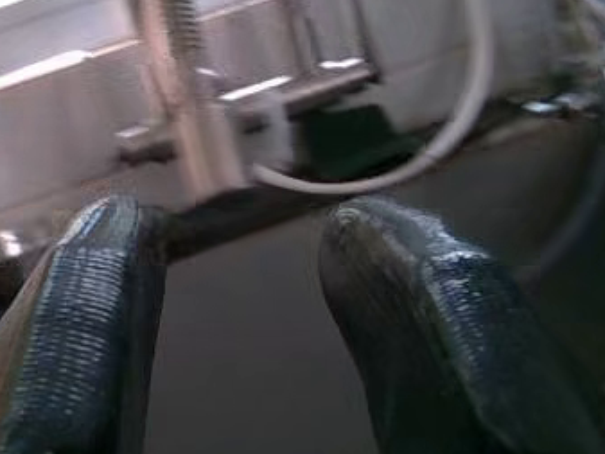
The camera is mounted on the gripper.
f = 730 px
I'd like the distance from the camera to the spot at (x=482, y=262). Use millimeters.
The range from the camera to the spot at (x=482, y=262) is 77 mm.

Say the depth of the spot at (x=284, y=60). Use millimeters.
The camera sees the spot at (x=284, y=60) at a depth of 479 mm.

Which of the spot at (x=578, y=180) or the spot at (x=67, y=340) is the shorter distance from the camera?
Of the spot at (x=578, y=180) and the spot at (x=67, y=340), the camera is closer to the spot at (x=67, y=340).

